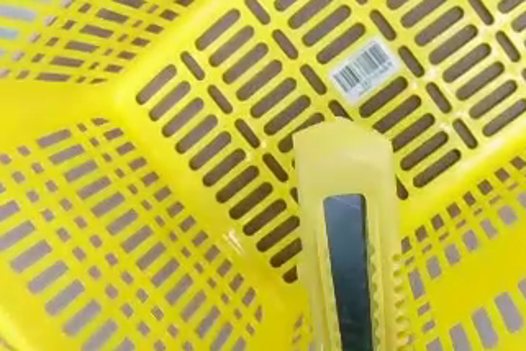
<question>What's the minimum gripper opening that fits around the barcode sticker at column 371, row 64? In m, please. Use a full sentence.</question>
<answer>The real-world width of the barcode sticker at column 371, row 64 is close to 0.025 m.</answer>
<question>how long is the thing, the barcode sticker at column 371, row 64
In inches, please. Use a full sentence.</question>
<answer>End to end, the barcode sticker at column 371, row 64 spans about 1.4 in.</answer>
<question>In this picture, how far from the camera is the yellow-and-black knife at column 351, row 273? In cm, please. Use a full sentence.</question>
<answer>Along the camera's viewing axis, the yellow-and-black knife at column 351, row 273 is 12.7 cm out.</answer>
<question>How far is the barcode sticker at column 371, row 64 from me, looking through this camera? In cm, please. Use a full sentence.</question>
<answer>From the viewpoint of this photo, the barcode sticker at column 371, row 64 is 34.5 cm away.</answer>
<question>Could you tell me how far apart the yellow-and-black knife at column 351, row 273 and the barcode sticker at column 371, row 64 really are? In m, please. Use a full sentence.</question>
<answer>A string stretched from the yellow-and-black knife at column 351, row 273 to the barcode sticker at column 371, row 64 would measure 0.247 m.</answer>
